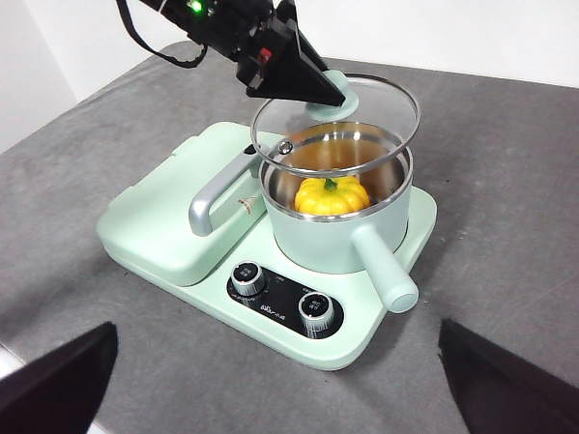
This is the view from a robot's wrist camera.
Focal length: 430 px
Question: Should the end effector go left or right so it's aligned with the open pot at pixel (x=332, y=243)?
Answer: Right

Question: Should the end effector go left or right so it's aligned with the lid?
Answer: Right

Question: Should the end effector go left or right so it's aligned with the yellow pumpkin?
Answer: Right

Question: How far should the fingers shift up or down, in the wrist frame, to be in line with the lid? Roughly is fine. Write numbers in words.
Answer: Up by twenty-six millimetres

Question: Would the yellow pumpkin remain out ahead of the end effector after it moves 700 millimetres forward?
Answer: No

Question: Along the direction of approach, how far does the lid lie ahead of the tips? Roughly is fine. Write numbers in words.
Answer: Three hundred forty-nine millimetres

